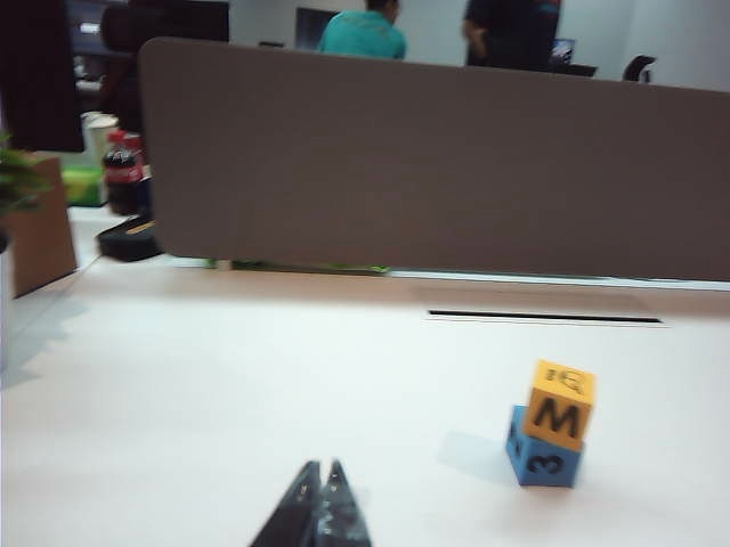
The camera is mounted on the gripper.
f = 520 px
**Question:** To push the yellow block seen at (564, 392) off the farther of the photo's left and right edges, which side of it do I poke, right or left?
**Answer:** right

**Question:** If the camera pans steadily, which direction, left or right, makes the blue block seen at (543, 464) drop out of view soonest?
**Answer:** left

**Question:** If only the left half of the picture were blacked out, would the yellow block seen at (564, 392) be mostly blacked out too?
**Answer:** no

